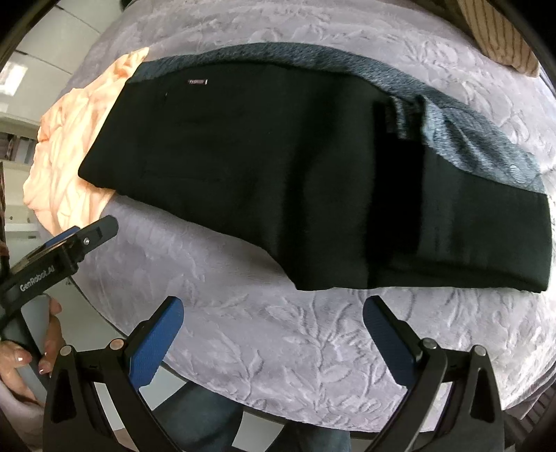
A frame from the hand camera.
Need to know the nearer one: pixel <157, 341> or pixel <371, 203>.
pixel <157, 341>
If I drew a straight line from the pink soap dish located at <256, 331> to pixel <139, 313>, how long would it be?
I don't see the pink soap dish anywhere in the frame.
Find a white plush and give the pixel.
I can't find the white plush in this picture.
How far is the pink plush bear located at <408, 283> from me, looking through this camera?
This photo doesn't show any pink plush bear.
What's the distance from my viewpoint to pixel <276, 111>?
6.3 inches
